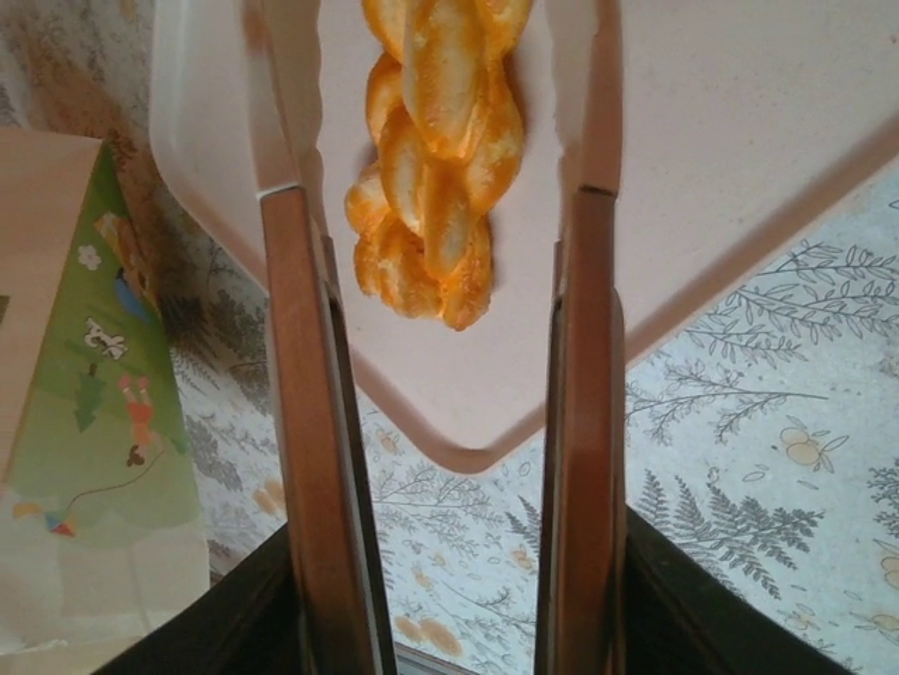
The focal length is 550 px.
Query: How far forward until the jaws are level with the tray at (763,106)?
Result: 9.5 centimetres in the pointing direction.
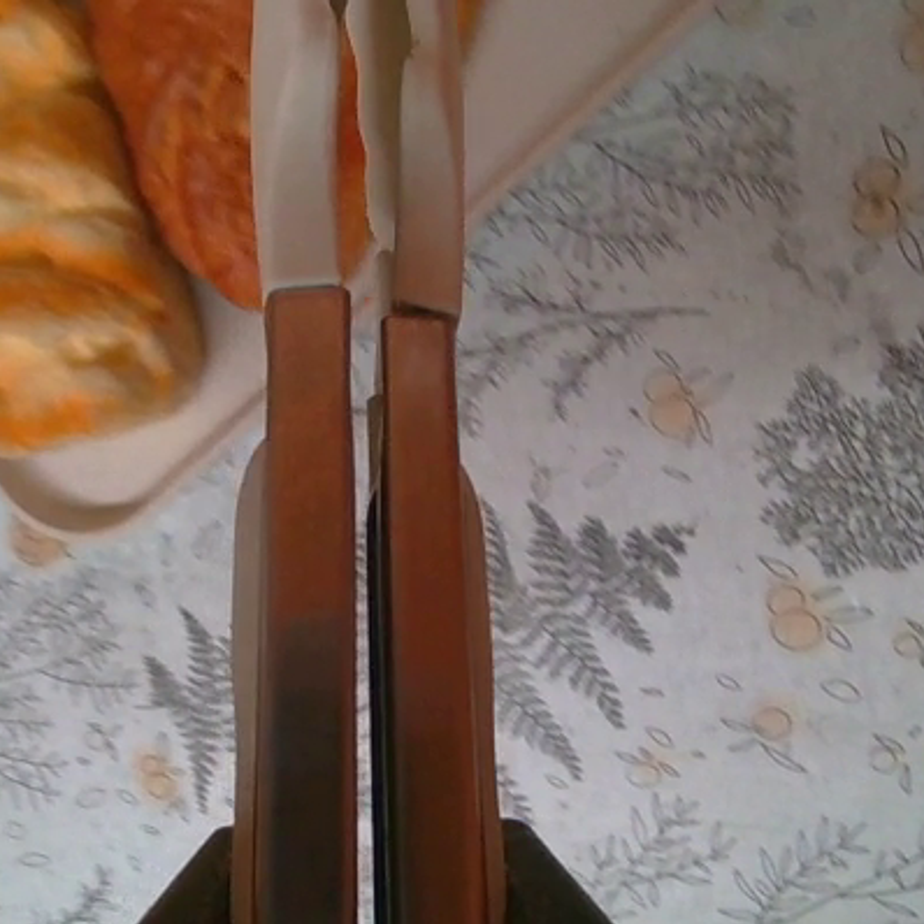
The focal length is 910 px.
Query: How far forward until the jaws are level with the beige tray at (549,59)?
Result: 17.5 centimetres in the pointing direction.
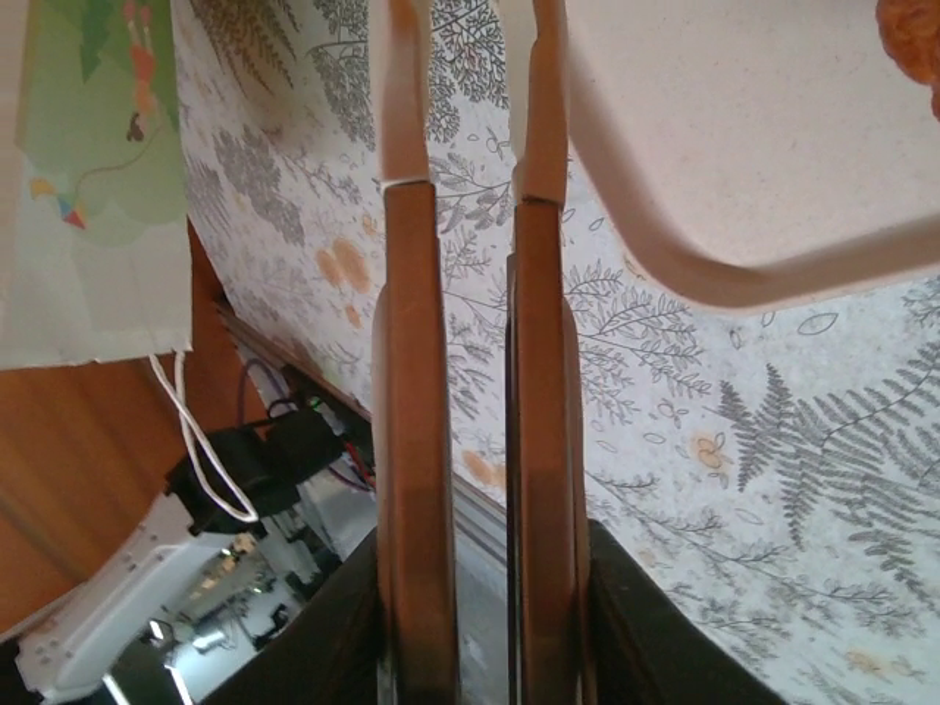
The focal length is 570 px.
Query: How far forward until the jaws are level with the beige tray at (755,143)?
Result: 8.0 centimetres in the pointing direction.
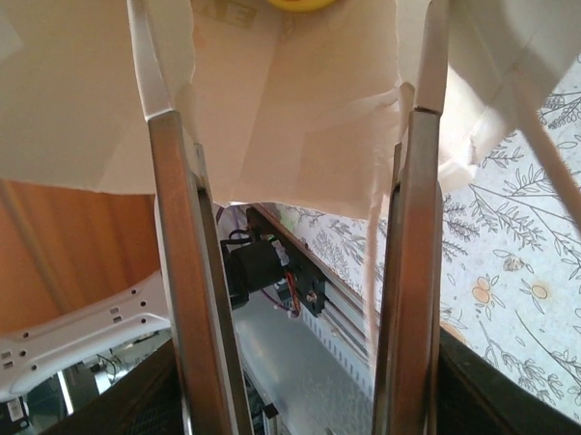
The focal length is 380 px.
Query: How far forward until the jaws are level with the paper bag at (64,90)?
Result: 10.6 centimetres in the pointing direction.
